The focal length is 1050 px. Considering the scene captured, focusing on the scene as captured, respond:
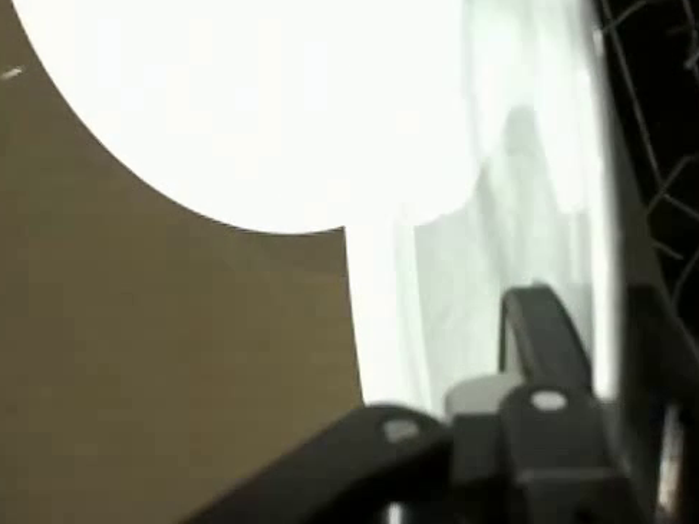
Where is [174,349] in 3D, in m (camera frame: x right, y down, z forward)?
(-0.080, 0.040, 0.486)

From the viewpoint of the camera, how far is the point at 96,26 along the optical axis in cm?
38.0

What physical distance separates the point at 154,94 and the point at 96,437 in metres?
0.23

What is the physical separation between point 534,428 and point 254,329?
33.5cm

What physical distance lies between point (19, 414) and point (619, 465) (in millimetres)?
514

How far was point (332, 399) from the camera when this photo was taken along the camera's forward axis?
1.455 feet

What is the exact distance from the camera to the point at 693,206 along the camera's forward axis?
62.2 centimetres

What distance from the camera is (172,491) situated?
0.53 meters

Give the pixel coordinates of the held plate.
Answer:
(541, 132)

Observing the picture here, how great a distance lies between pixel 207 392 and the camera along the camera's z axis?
1.597 feet

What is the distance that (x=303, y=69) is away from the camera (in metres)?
0.34

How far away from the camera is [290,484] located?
0.11m

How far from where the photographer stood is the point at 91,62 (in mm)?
389

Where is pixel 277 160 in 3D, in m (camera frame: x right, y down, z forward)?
(-0.025, -0.036, 0.369)

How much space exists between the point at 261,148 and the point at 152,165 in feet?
0.18
